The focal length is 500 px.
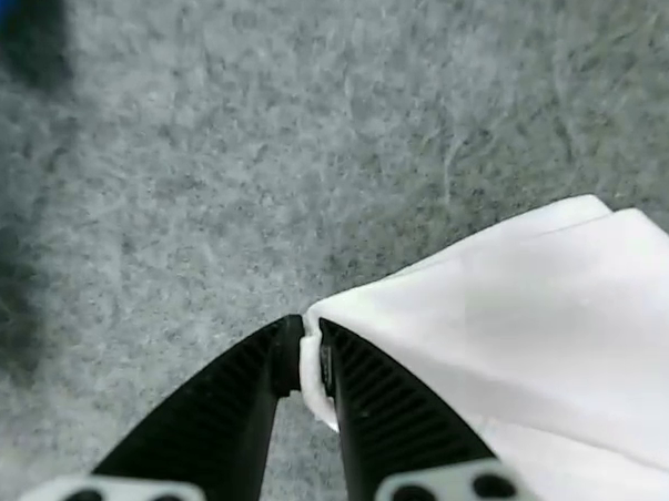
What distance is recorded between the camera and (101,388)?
0.148 meters

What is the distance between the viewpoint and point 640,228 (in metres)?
0.126

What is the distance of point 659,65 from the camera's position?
0.122 m

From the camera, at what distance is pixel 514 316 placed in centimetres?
13.2

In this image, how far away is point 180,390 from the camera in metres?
0.099

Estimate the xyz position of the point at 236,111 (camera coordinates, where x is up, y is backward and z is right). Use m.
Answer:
(0.034, -0.122, -0.024)

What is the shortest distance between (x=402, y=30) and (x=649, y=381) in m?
0.111

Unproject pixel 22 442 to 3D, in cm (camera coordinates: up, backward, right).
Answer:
(-5.9, -15.5, -9.6)

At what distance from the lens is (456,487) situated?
0.245 ft

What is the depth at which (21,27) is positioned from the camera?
4.55 inches

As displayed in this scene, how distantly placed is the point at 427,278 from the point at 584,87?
0.059 m

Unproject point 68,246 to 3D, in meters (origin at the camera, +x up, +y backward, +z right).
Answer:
(0.001, -0.133, -0.070)

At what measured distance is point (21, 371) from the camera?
146 millimetres

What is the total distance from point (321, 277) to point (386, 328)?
0.87 inches

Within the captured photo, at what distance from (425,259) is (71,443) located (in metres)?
0.122

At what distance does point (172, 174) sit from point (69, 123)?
0.088 ft

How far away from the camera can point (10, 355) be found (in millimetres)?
144

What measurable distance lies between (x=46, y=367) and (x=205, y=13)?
4.23 inches
